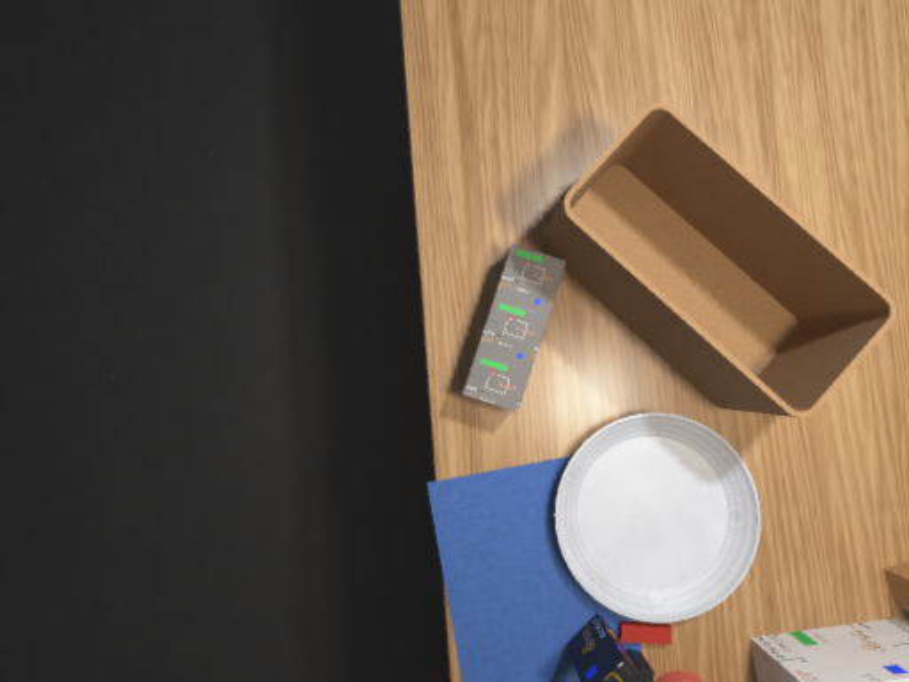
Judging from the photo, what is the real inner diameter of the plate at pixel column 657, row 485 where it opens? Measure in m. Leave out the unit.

0.260

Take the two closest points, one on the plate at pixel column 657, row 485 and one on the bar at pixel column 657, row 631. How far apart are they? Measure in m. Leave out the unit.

0.015

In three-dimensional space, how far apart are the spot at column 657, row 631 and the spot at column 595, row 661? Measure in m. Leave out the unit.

0.120

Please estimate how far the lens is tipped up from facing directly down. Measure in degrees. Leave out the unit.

4

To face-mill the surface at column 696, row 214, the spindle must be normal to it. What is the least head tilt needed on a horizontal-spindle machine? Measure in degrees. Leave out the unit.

0

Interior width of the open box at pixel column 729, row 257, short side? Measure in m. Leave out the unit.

0.158

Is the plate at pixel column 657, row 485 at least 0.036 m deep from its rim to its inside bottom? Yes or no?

No.

